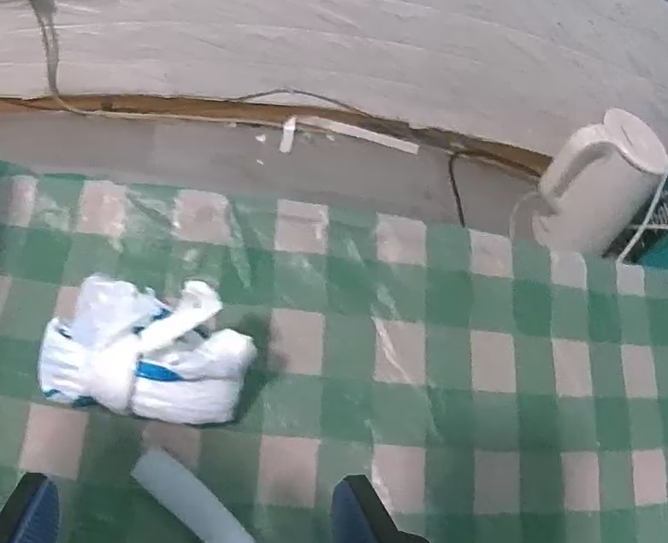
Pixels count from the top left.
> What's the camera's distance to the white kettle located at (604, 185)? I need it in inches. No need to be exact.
27 inches
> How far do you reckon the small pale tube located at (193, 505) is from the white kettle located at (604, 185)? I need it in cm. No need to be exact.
71 centimeters
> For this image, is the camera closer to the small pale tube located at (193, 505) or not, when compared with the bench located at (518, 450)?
yes
